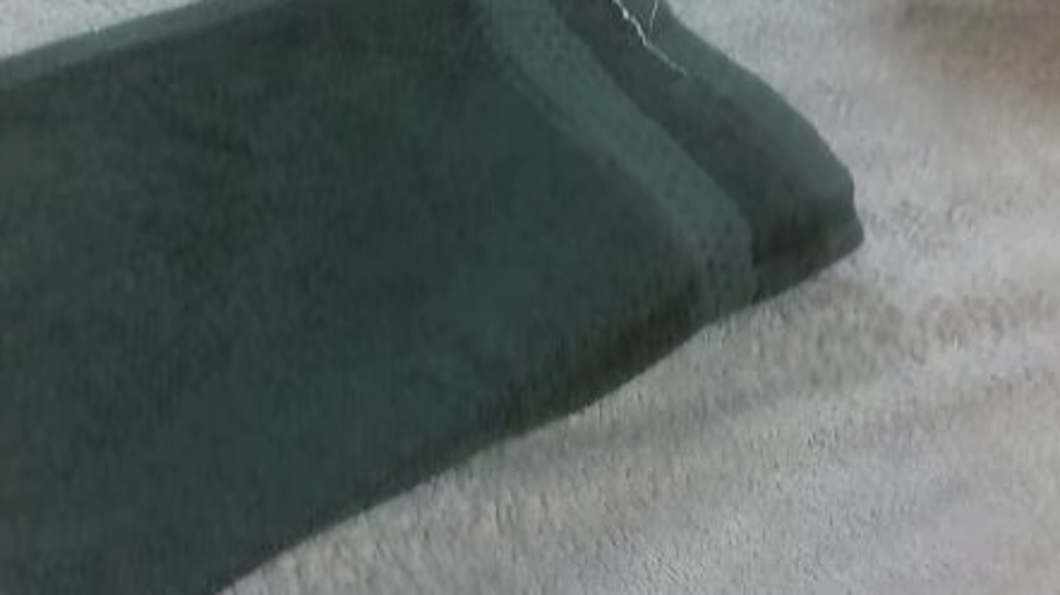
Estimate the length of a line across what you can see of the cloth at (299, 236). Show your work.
Physical span ≈ 14.0 cm
Edges: (181, 12), (426, 477)
Span in the image = sqrt((426 - 181)^2 + (477 - 12)^2) = 526 px
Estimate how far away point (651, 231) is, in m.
0.42
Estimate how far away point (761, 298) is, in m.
0.44
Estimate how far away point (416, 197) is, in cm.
39.5
